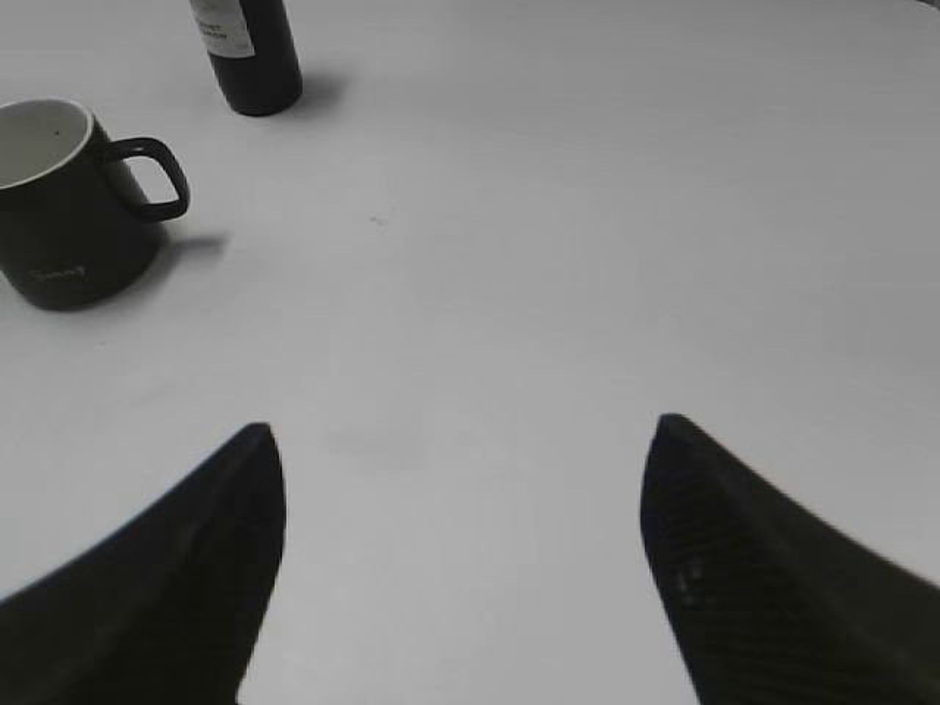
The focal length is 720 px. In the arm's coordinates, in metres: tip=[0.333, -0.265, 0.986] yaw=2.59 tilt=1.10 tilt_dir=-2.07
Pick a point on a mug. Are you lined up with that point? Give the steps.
Mug: at (80, 226)
Going straight down, the gripper lands: below the picture
Gap right in the picture ≈ -0.216 m
Gap up in the picture ≈ 0.230 m
Picture right, in the arm's axes = (cos(yaw), sin(yaw)) = (cos(2.59), sin(2.59)) = (-0.852, 0.524)
Picture up, in the arm's axes = (-sin(yaw), cos(yaw)) = (-0.524, -0.852)
Move = gap right × picture right + gap up × picture up = -0.216 × (-0.852, 0.524) + 0.230 × (-0.524, -0.852) = (0.064, -0.309) m
Target = tip + move = (0.333, -0.265) + (0.064, -0.309) = (0.397, -0.574) m
Distance to move = √(0.064² + (-0.309)²) = 0.316 m
Lined up (within 0.02 m)? 0.316 ≥ 0.02, so no
